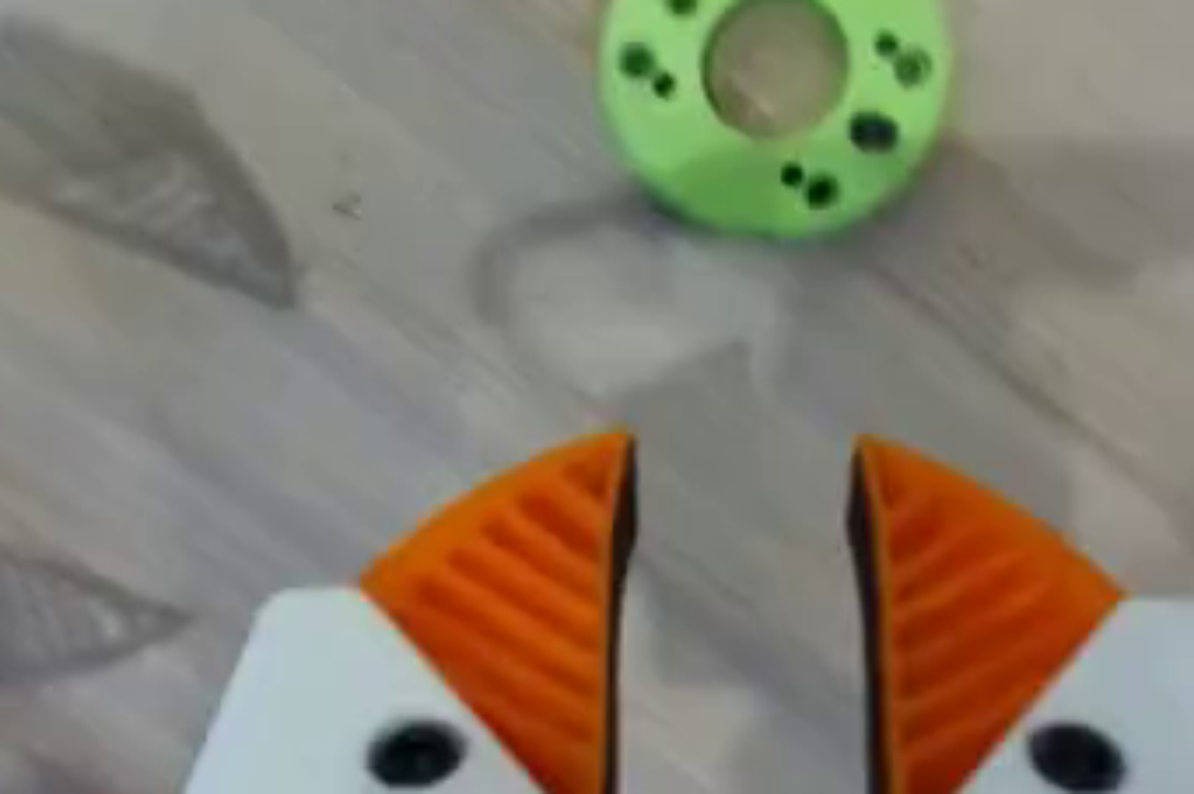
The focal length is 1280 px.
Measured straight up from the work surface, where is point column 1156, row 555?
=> 0.0 cm
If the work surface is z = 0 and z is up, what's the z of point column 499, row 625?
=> 23.5 cm
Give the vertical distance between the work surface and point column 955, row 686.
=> 24.1 cm
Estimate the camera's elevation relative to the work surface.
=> 35.4 cm
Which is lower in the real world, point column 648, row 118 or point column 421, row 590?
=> point column 648, row 118
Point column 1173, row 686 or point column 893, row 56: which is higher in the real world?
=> point column 1173, row 686
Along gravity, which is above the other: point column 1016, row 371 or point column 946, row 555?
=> point column 946, row 555
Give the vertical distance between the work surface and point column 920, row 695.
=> 24.1 cm
